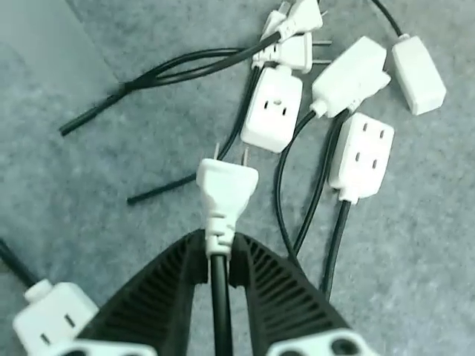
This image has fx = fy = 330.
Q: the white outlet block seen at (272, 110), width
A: 3.0 cm
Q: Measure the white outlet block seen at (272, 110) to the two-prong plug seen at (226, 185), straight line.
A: 8.5 cm
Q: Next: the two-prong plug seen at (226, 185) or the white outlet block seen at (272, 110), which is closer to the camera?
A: the two-prong plug
